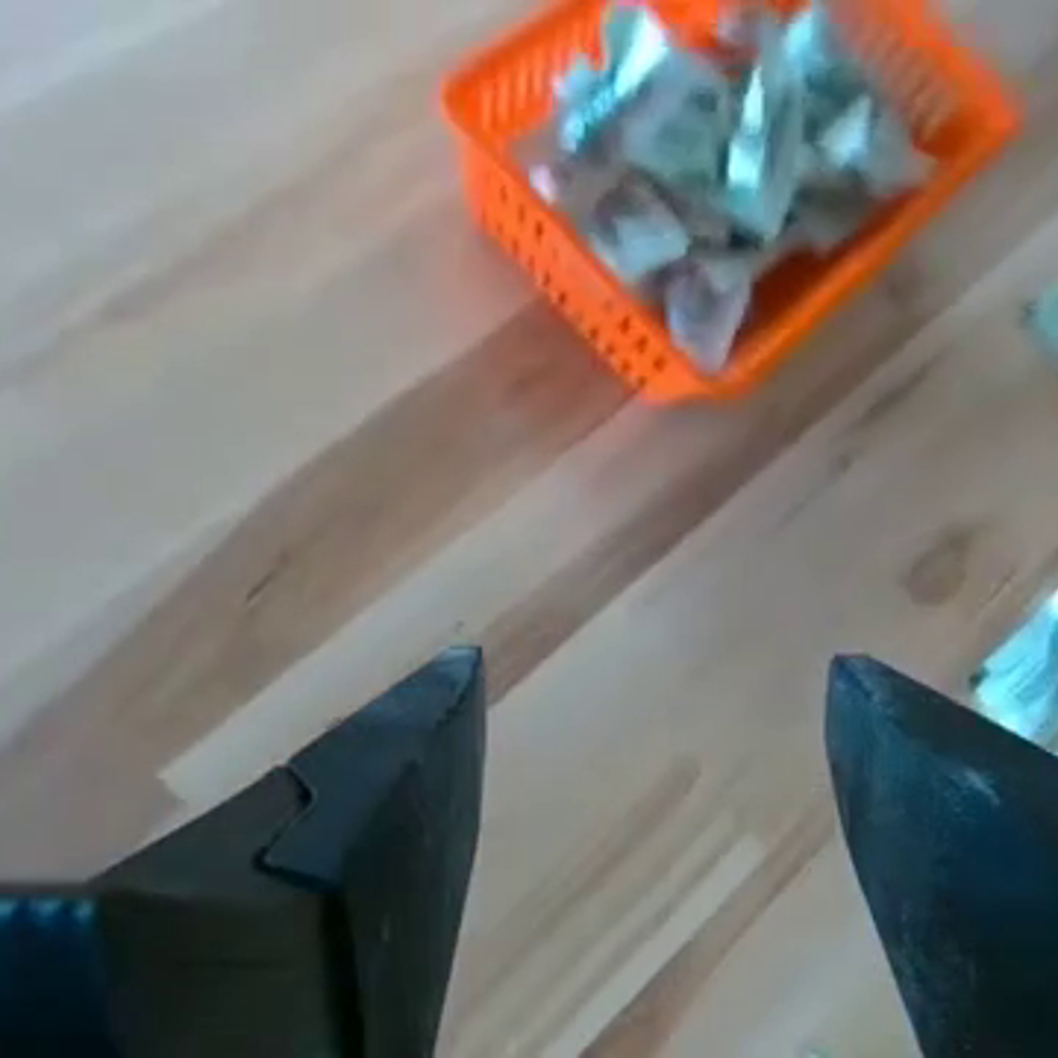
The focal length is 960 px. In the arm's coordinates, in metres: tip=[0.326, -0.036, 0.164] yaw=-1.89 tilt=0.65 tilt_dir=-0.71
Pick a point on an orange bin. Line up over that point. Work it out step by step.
Orange bin: at (938, 77)
Going straight down, the gripper lands at: (452, 750)
Gap right in the image ≈ 0.141 m
Gap up in the image ≈ 0.211 m
Image right, in the arm's axes = (cos(yaw), sin(yaw)) = (cos(-1.89), sin(-1.89)) = (-0.314, -0.949)
Image up, in the arm's axes = (-sin(yaw), cos(yaw)) = (0.949, -0.314)
Move = gap right × image right + gap up × image up = 0.141 × (-0.314, -0.949) + 0.211 × (0.949, -0.314) = (0.156, -0.200) m
Target = tip + move = (0.326, -0.036) + (0.156, -0.200) = (0.482, -0.236) m
Length of the move = √(0.156² + (-0.200)²) = 0.254 m
Lined up already (within 0.02 m)? 0.254 ≥ 0.02, so no
